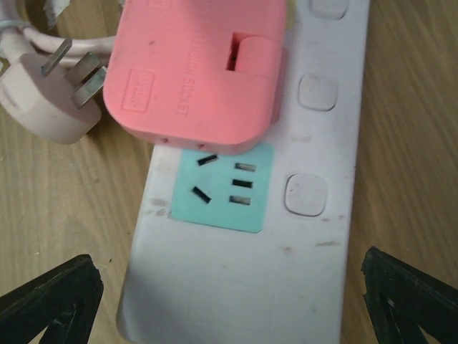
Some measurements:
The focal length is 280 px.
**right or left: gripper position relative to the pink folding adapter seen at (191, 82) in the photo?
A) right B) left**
A) right

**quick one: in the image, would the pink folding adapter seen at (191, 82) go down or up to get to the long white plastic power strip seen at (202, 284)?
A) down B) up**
A) down

